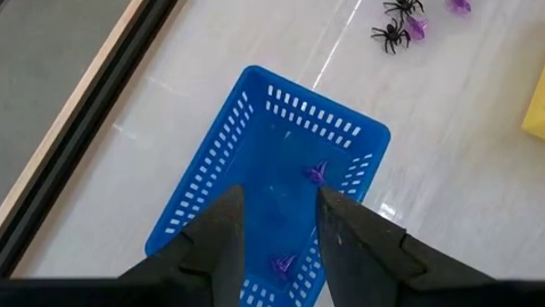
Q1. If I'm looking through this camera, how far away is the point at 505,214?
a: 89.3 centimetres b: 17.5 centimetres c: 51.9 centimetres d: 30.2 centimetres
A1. d

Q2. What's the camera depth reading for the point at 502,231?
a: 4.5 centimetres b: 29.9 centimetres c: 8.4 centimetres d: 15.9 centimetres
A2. b

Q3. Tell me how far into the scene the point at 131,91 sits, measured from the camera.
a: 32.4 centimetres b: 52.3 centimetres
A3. a

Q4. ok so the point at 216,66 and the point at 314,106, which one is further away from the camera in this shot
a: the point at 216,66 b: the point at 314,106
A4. a

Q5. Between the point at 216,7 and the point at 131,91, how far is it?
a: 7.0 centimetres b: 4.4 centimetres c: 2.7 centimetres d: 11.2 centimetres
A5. d

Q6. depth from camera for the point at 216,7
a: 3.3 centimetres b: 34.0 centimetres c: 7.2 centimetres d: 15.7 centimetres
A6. b

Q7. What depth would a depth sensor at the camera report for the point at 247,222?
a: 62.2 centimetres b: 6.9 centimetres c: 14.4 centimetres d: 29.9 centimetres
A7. d

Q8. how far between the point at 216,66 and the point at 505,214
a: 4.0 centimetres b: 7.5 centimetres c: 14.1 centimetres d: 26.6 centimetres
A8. d

